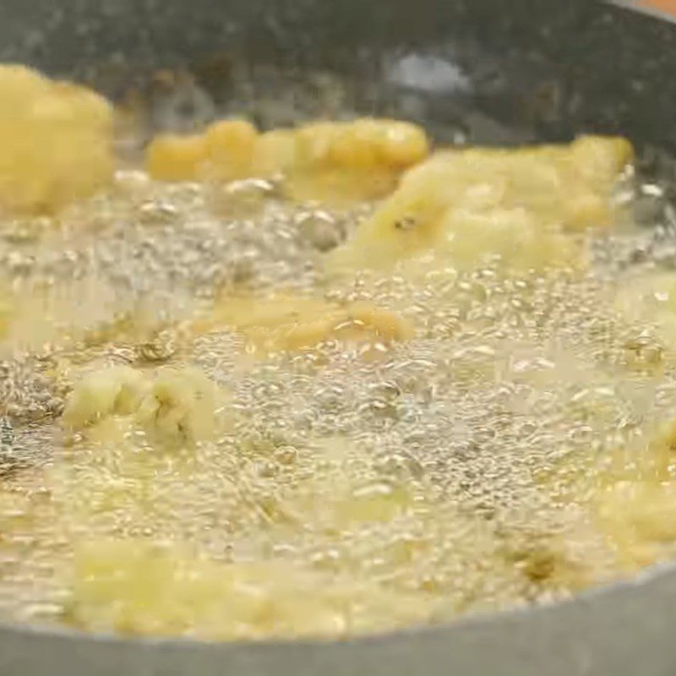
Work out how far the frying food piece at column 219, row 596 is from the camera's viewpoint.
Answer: approximately 0.378 meters
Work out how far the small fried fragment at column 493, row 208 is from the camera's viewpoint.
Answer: approximately 0.531 meters
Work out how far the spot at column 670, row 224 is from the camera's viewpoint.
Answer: approximately 0.546 meters
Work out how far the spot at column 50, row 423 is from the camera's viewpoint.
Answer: approximately 0.471 meters
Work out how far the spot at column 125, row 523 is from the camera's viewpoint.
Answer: approximately 0.423 meters
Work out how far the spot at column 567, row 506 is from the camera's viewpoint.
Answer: approximately 0.431 meters
